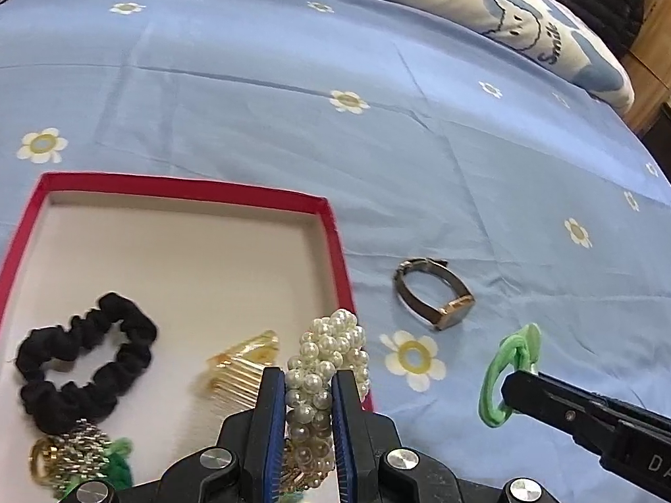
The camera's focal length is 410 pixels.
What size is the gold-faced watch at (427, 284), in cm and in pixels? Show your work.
Actual span ~ 6.3 cm
Endpoints: (407, 258), (457, 323)
Span in pixels = sqrt((457 - 407)**2 + (323 - 258)**2) = 82 px
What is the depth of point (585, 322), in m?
0.34
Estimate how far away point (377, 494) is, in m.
0.07
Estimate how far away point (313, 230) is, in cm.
30.0
